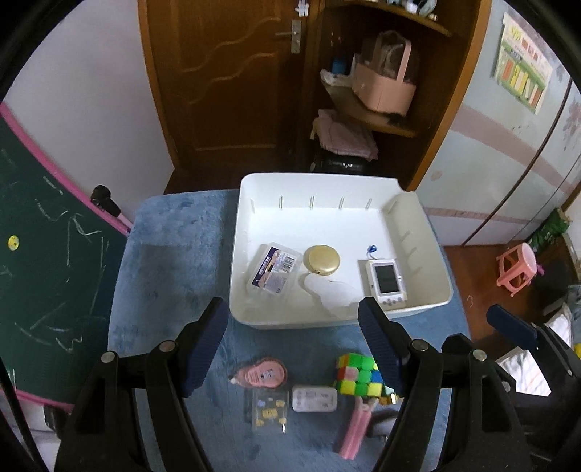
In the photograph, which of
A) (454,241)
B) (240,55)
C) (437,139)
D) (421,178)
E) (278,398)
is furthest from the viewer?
(454,241)

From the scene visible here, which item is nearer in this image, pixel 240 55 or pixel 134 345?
pixel 134 345

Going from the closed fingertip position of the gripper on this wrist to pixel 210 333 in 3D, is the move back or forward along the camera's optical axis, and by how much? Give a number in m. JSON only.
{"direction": "back", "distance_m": 0.043}

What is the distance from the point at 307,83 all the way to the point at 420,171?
71.2 centimetres

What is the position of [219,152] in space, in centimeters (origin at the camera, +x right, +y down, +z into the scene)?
(-45.7, -57.3, 127.7)

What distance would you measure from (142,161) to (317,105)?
3.203 ft

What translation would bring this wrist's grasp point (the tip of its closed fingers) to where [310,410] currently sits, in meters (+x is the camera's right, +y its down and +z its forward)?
(0.022, 0.159, 0.075)

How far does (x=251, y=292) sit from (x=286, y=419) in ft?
0.623

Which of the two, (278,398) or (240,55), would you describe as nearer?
(278,398)

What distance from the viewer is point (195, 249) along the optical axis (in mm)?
364

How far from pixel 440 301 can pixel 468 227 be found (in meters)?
1.163

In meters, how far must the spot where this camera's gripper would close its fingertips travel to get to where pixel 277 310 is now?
0.198

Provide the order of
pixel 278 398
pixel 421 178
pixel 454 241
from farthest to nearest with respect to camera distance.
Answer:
1. pixel 454 241
2. pixel 421 178
3. pixel 278 398

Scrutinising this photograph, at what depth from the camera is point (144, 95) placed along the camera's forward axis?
775mm

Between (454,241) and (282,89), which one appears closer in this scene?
(282,89)

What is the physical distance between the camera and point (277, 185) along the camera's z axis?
14.64 inches

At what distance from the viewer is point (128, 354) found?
25.3 cm

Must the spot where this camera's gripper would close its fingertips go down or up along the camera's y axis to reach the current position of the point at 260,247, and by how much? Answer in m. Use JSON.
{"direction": "up", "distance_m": 0.028}

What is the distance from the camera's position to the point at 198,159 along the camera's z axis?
51.34 inches

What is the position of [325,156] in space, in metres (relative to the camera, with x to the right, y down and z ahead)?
(0.151, -0.389, 0.942)

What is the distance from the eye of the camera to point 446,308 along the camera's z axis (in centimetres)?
32.7

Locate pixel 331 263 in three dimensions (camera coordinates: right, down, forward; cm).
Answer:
(6.3, 3.2, 35.1)

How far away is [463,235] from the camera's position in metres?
1.105

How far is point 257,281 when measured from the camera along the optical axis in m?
0.307

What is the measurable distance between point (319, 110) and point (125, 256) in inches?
42.98

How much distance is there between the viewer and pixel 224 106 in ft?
3.352

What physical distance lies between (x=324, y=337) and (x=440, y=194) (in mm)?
859
